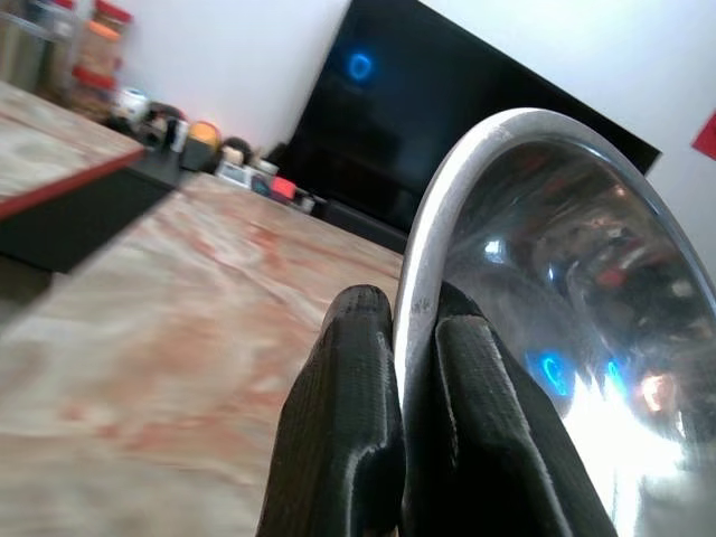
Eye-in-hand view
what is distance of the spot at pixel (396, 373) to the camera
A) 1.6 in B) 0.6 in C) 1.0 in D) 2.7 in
D
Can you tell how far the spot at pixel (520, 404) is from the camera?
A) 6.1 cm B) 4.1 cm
A
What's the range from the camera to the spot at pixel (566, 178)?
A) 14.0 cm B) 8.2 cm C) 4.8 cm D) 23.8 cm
A
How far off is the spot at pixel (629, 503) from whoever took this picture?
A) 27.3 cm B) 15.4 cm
B
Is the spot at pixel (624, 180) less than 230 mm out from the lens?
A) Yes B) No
A
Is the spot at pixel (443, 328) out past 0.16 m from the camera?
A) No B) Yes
A
